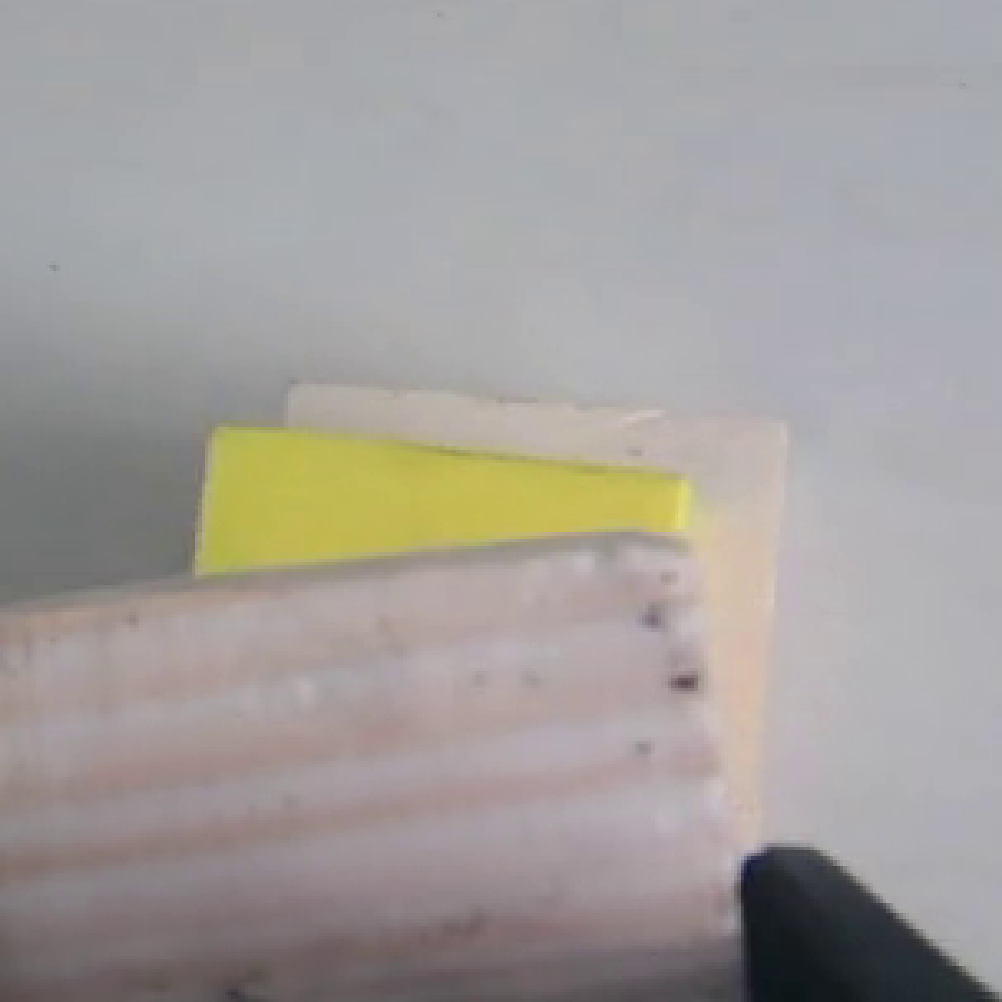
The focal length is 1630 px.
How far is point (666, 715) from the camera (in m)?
0.099
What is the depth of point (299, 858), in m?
0.100
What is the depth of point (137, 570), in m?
0.364
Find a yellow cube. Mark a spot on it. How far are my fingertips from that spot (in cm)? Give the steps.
Where the fingertips would meet: pixel (375, 980), depth ≈ 12.0 cm
Yellow cube: pixel (286, 494), depth ≈ 20.7 cm
Ahead = object depth − fingertip depth = 20.7 − 12.0 = 8.7 cm
Right of the fingertips ≈ -1.0 cm
Down from the fingertips ≈ -3.7 cm
Straight-line distance = √(ahead² + right² + down²) = √(8.7² + (-1.0)² + (-3.7)²) = 9.5 cm
